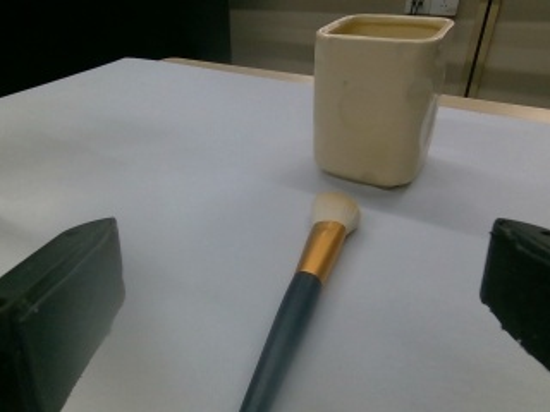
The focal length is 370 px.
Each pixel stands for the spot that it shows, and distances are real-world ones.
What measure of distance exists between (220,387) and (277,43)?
1684 millimetres

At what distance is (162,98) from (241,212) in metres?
0.28

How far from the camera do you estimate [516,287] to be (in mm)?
82

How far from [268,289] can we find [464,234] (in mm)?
133

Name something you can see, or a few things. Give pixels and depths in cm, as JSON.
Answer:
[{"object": "cup", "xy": [380, 96], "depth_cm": 24.5}, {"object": "small brush", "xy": [308, 277], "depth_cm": 19.9}]

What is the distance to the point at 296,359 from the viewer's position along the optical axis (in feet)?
0.58

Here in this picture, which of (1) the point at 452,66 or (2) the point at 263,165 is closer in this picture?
(2) the point at 263,165

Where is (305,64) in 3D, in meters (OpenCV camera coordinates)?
(0.131, -0.623, 1.638)

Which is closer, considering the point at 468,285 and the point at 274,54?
the point at 468,285

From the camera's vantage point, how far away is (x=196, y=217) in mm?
271

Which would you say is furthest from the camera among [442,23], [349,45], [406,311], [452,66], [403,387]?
[452,66]

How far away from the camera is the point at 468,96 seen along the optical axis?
55.01 inches

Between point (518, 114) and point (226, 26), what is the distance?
4.016 feet

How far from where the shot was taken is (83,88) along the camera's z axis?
1.758 ft

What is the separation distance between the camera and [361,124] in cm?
26.1

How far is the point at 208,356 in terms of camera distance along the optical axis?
18.0 centimetres

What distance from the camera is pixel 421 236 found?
9.62 inches

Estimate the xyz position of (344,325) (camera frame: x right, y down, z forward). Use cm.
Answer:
(3.5, 6.1, 19.1)
